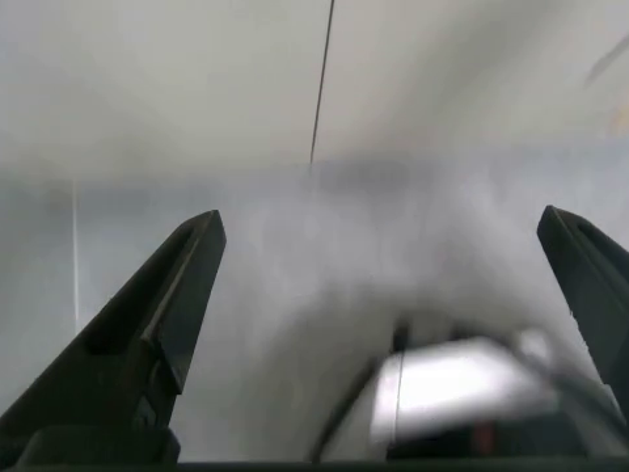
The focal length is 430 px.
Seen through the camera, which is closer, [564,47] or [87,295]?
[564,47]

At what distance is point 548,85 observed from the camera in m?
0.637

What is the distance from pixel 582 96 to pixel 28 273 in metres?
0.922

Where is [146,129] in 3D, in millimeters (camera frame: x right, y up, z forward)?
(-218, 139, 577)

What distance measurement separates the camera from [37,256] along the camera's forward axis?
681mm

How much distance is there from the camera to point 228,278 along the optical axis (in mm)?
818

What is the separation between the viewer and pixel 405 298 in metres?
0.830

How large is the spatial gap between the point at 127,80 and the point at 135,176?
0.251 meters

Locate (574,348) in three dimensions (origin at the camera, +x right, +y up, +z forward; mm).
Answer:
(534, -230, 825)

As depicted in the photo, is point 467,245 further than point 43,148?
Yes

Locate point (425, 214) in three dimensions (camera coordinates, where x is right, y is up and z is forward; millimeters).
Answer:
(233, 46, 881)

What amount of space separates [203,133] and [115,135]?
4.32 inches

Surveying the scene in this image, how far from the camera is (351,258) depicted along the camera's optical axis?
84.5 centimetres

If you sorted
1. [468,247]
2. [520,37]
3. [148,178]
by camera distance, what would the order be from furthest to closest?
[468,247] → [148,178] → [520,37]

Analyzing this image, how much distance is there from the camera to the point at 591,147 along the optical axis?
0.979 m

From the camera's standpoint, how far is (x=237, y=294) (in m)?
0.811

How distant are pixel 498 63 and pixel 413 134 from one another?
197 mm

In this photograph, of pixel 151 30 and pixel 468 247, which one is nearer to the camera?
pixel 151 30

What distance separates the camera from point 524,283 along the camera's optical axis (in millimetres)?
853

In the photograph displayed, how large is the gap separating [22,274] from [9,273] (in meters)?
0.030

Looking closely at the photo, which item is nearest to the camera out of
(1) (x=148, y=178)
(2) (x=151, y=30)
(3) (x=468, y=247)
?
(2) (x=151, y=30)

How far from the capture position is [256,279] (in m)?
0.821

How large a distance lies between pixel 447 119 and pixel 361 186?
0.245m
